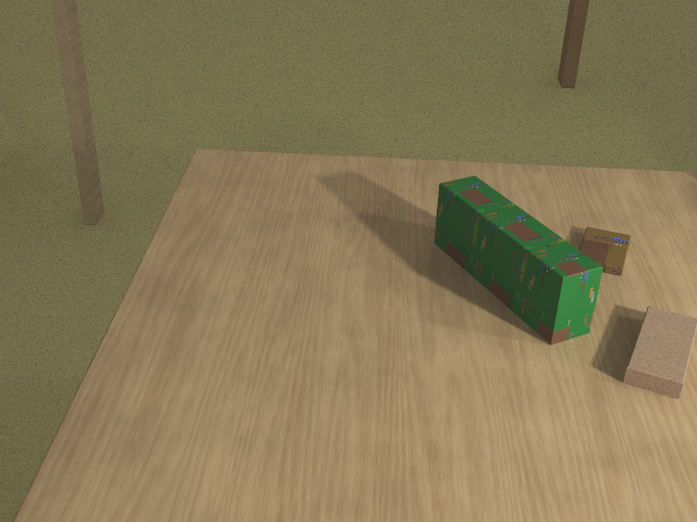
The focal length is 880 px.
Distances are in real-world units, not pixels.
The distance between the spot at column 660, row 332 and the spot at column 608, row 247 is 12.5 centimetres.
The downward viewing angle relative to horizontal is 31 deg.
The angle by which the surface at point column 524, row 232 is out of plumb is 90 deg.
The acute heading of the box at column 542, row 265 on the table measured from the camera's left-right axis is 63 deg.
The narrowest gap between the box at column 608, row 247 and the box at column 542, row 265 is 4.9 centimetres.
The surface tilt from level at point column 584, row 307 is 90 deg.
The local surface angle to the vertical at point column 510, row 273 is 0 deg.
